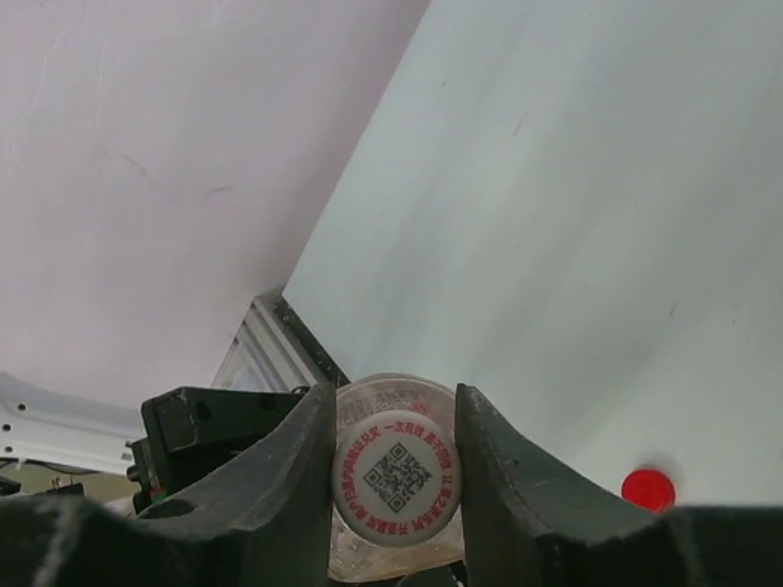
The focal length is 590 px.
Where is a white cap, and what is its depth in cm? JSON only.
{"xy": [399, 462], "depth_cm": 12.8}
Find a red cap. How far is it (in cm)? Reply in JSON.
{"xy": [646, 488], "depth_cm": 38.3}
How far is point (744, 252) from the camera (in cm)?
37.8
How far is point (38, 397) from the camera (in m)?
0.47
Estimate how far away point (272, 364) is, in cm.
77.6
